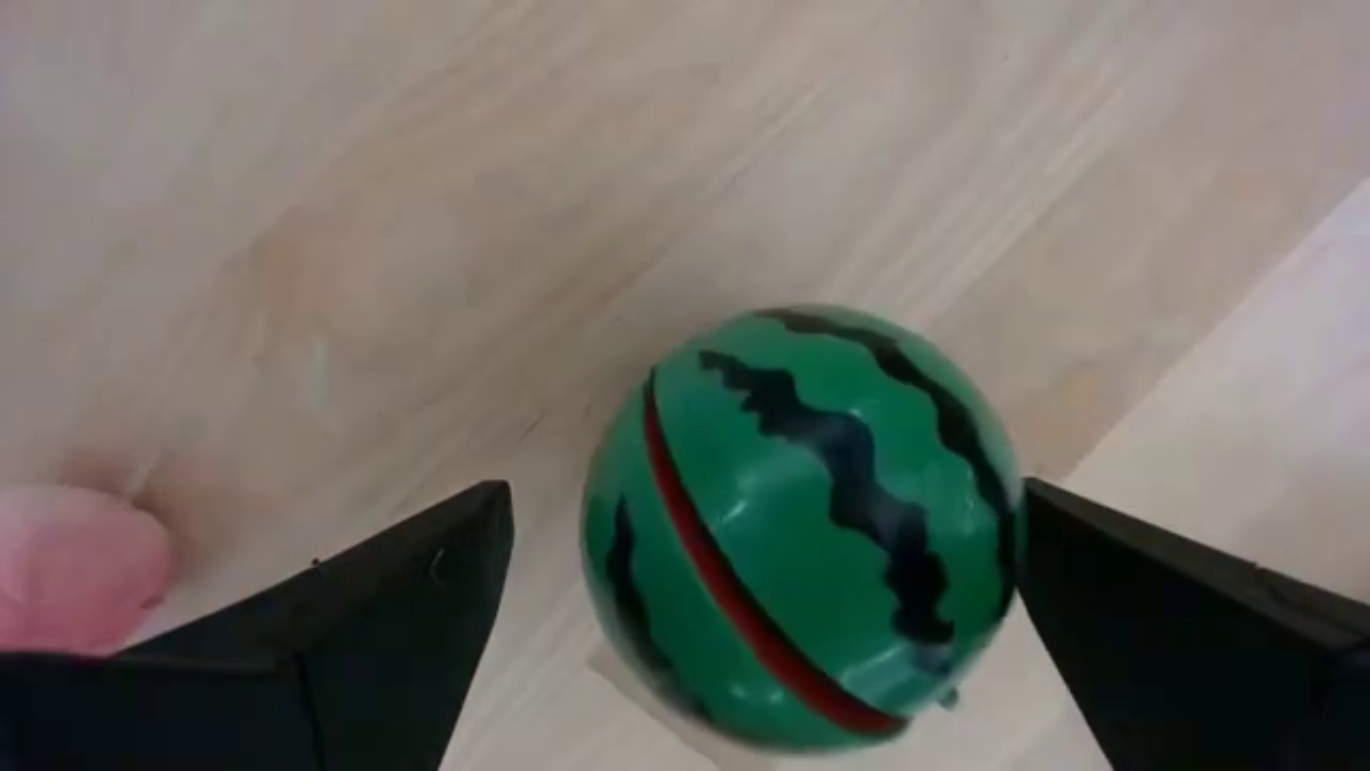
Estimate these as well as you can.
Operator: Width of the little watermelon please.
Robot: 0.055 metres
Operator: Tell me the distance between the camera and the little watermelon.
Robot: 0.080 metres
